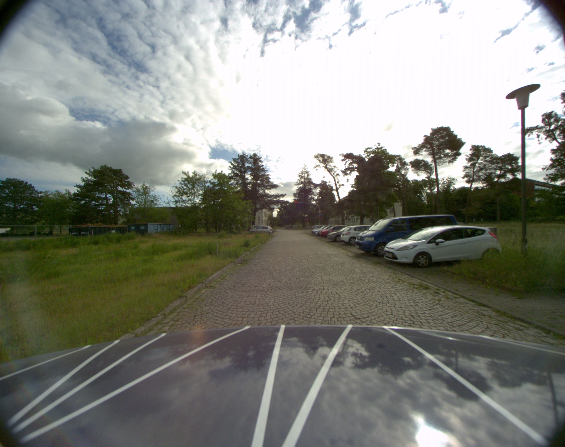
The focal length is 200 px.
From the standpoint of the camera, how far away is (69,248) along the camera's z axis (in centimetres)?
1365

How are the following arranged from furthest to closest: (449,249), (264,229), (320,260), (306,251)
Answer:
(264,229)
(306,251)
(320,260)
(449,249)

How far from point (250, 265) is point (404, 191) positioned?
68310 millimetres

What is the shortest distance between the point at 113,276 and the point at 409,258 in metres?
9.58

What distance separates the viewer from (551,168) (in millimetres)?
66119

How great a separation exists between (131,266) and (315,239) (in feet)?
58.8

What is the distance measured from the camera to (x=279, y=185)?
54649 millimetres

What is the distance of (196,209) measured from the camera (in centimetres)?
2856

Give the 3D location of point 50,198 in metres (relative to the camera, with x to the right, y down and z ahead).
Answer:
(-63.59, -7.40, 54.01)

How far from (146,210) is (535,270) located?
67852mm

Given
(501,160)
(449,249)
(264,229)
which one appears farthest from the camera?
(501,160)

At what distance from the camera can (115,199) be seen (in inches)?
2062

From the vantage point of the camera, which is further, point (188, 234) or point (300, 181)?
point (300, 181)

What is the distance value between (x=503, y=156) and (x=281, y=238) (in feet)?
200

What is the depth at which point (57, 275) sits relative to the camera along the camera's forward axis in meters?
6.29

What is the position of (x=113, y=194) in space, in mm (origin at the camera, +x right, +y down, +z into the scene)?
(-45596, -8405, 53037)

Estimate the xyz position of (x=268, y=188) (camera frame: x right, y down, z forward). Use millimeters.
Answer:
(-4090, -9974, 53936)

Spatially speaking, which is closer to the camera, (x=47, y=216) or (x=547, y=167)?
(x=47, y=216)

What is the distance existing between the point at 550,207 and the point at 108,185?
460 ft

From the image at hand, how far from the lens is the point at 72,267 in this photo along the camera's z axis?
7.98m

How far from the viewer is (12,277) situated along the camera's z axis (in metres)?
5.60

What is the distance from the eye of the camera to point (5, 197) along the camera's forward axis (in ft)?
176
